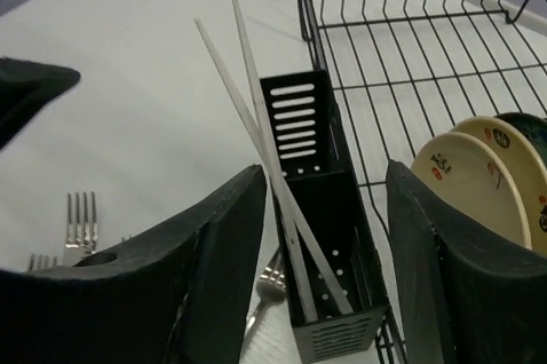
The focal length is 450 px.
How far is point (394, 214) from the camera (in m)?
0.13
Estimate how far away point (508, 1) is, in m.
0.59
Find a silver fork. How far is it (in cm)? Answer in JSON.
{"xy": [80, 244], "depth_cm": 37.3}
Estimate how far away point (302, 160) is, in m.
0.37
